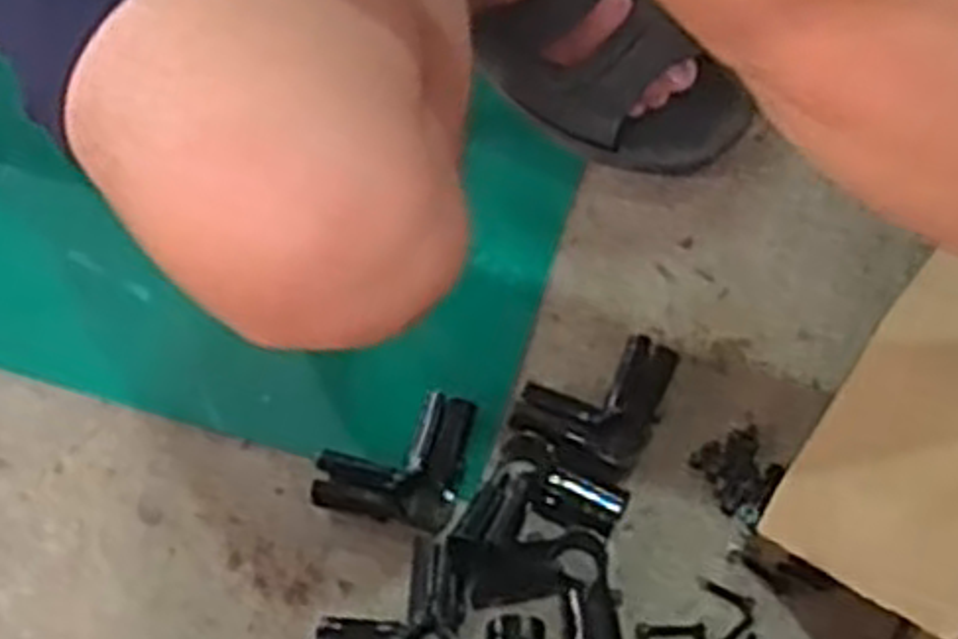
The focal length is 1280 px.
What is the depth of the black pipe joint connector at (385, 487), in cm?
78.3
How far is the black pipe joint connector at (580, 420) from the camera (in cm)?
78.9
